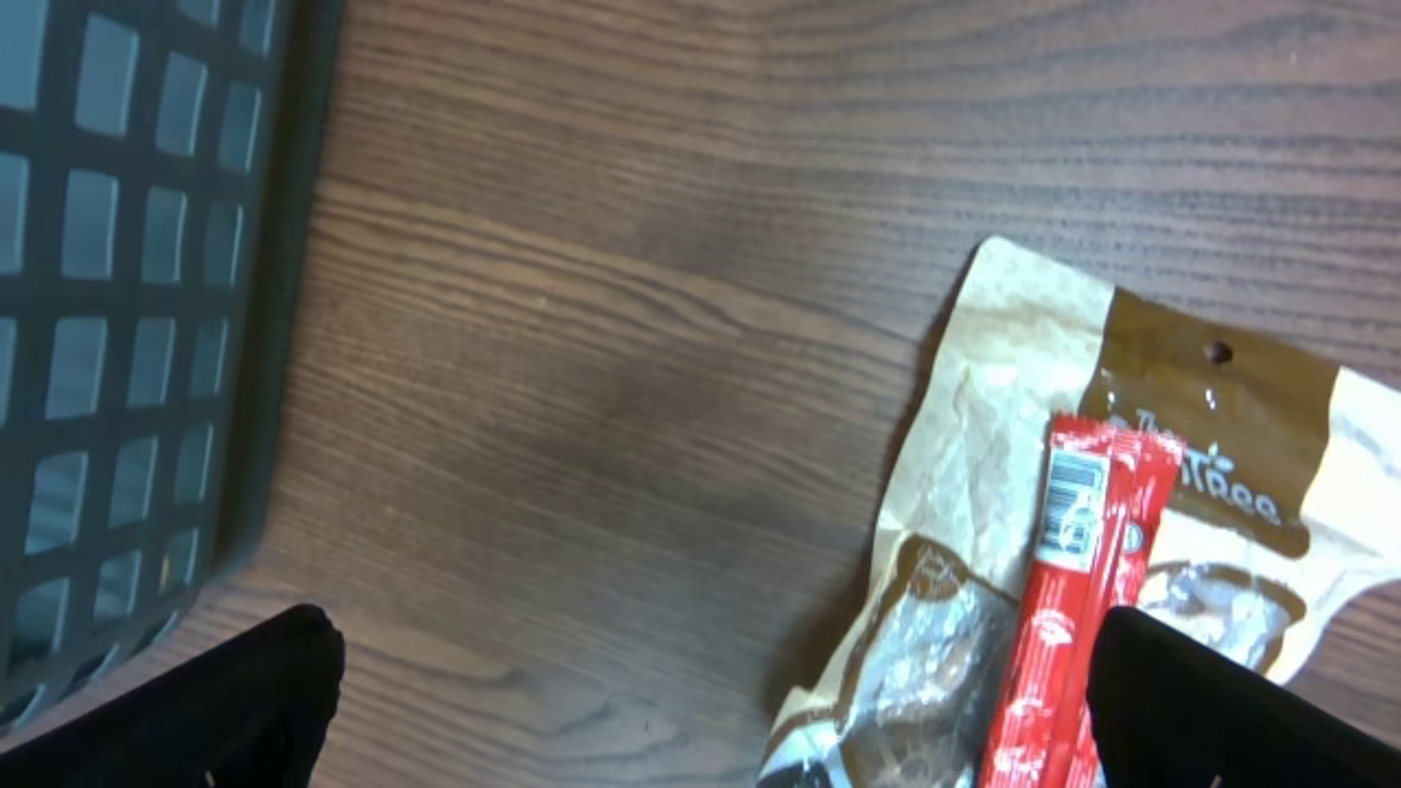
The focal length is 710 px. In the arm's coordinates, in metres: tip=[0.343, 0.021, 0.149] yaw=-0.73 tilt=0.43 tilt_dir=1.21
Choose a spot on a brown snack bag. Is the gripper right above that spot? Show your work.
Brown snack bag: pixel (1277, 543)
Where the gripper would land: (774, 467)
Offset right in the image ≈ 0.148 m
Offset up in the image ≈ -0.014 m
Image right, in the arm's axes = (cos(yaw), sin(yaw)) = (cos(-0.73), sin(-0.73)) = (0.745, -0.667)
Image up, in the arm's axes = (-sin(yaw), cos(yaw)) = (0.667, 0.745)
Move = offset right × image right + offset up × image up = 0.148 × (0.745, -0.667) + (-0.014) × (0.667, 0.745) = (0.101, -0.109) m
Goal = tip + move = (0.343, 0.021) + (0.101, -0.109) = (0.444, -0.088) m
Length of the move = √(0.101² + (-0.109)²) = 0.149 m
Lined up (within 0.02 m)? 0.149 ≥ 0.02, so no
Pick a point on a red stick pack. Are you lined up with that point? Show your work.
Red stick pack: pixel (1110, 469)
Where the gripper would land: (774, 467)
Offset right in the image ≈ 0.097 m
Offset up in the image ≈ 0.008 m
Image right, in the arm's axes = (cos(yaw), sin(yaw)) = (cos(-0.73), sin(-0.73)) = (0.745, -0.667)
Image up, in the arm's axes = (-sin(yaw), cos(yaw)) = (0.667, 0.745)
Move = offset right × image right + offset up × image up = 0.097 × (0.745, -0.667) + 0.008 × (0.667, 0.745) = (0.078, -0.059) m
Goal = tip + move = (0.343, 0.021) + (0.078, -0.059) = (0.421, -0.038) m
Length of the move = √(0.078² + (-0.059)²) = 0.098 m
Lined up (within 0.02 m)? 0.098 ≥ 0.02, so no
